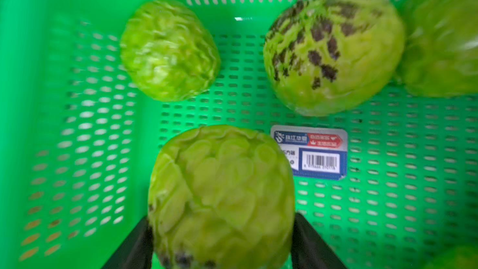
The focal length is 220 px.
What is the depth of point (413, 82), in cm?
12.8
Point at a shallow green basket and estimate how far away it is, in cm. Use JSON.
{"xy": [75, 133], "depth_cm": 14.0}
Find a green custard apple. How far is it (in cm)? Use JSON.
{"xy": [220, 193], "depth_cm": 7.5}
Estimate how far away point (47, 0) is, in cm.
12.3
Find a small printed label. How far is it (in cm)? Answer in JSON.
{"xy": [313, 148], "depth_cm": 16.4}
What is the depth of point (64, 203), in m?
0.135
